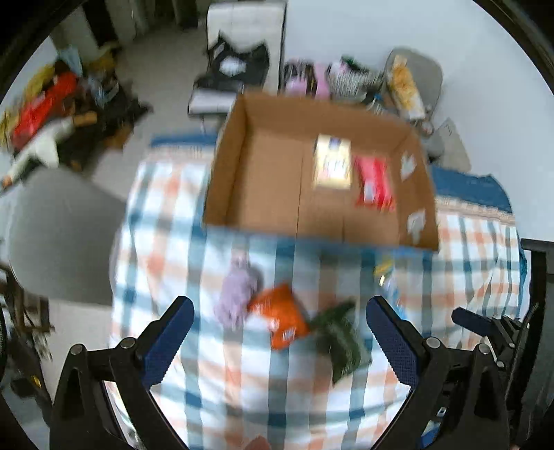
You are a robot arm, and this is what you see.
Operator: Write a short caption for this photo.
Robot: Small packets and an open box on a checked cloth
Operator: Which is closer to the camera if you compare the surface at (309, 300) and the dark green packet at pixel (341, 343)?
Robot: The dark green packet at pixel (341, 343).
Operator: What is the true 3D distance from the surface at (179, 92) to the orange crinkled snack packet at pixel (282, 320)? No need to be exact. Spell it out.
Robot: One hundred ninety-three centimetres.
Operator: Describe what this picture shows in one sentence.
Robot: A gripper's dark fingers reach over a table with a checked cloth, where several small colourful packets lie in front of an open brown box holding a couple more items.
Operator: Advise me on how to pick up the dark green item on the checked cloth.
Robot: Grip it gently across its narrow middle and lift straight up, so it isn't crushed.
